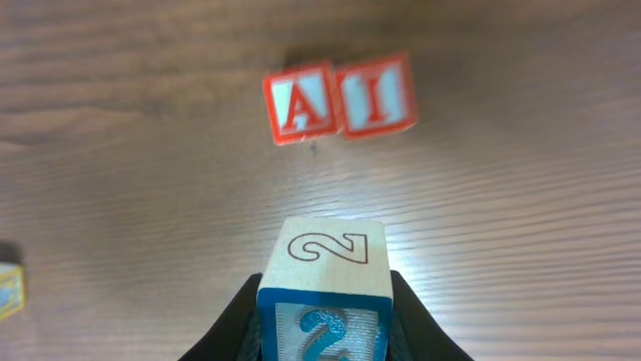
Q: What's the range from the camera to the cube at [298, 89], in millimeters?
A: 138 mm
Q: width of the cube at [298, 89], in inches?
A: 1.1 in
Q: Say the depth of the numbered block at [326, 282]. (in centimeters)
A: 7.2 cm
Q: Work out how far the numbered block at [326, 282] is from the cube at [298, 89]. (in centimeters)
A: 9.1 cm
